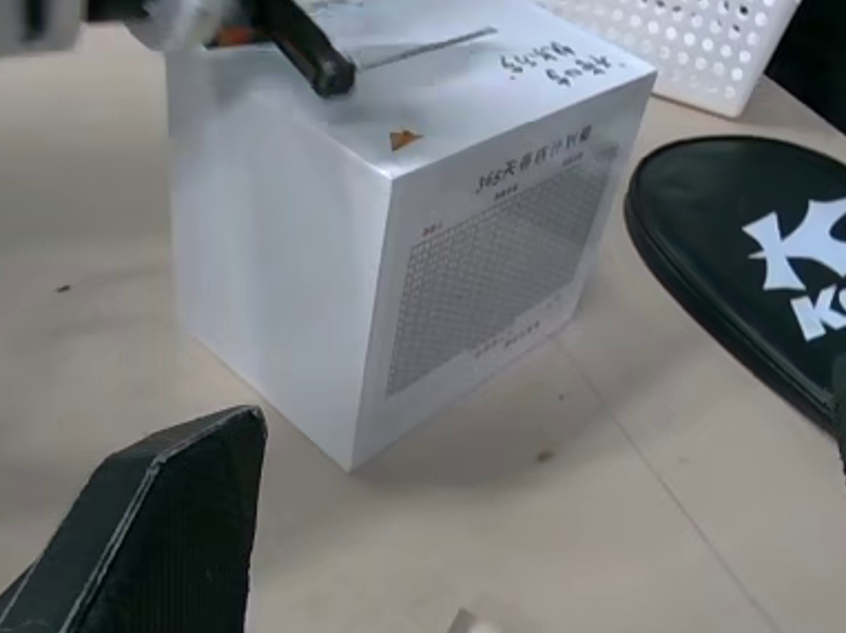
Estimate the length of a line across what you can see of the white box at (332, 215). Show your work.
Real size ≈ 21.7 cm
Endpoints: (182, 317), (594, 37)
Size in the image = √((594 − 182)² + (317 − 37)²) = 498 px
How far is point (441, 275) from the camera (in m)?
0.323
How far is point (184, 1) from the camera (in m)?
0.236
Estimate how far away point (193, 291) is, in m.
0.380
